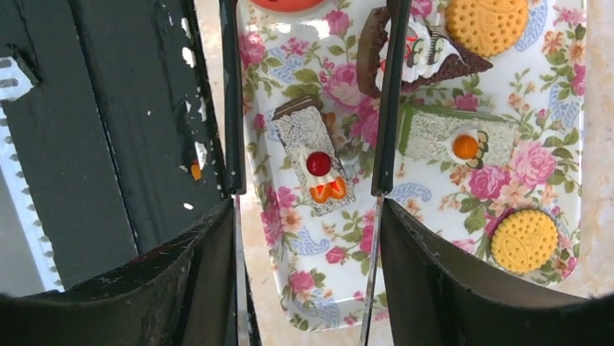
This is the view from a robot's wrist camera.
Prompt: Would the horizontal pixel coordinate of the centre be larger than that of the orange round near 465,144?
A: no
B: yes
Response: A

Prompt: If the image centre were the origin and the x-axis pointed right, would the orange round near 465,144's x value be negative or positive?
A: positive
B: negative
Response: A

